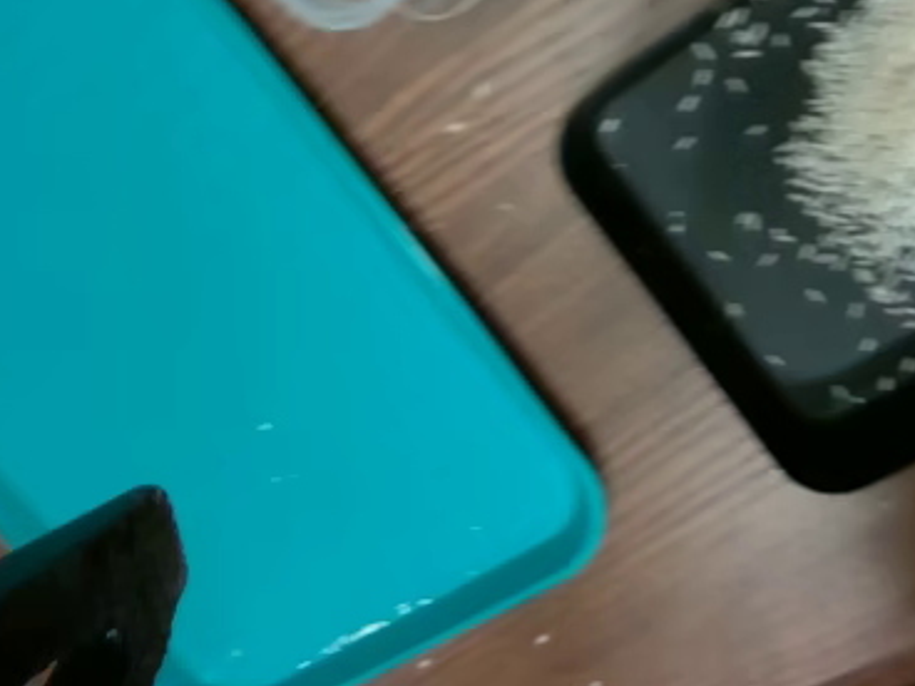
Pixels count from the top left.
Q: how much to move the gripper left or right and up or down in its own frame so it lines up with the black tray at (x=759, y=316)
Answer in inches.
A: 3.2in right; 3.9in down
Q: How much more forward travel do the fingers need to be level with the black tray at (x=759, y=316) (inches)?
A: approx. 8.7in
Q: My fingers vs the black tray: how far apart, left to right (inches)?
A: 3.2in right
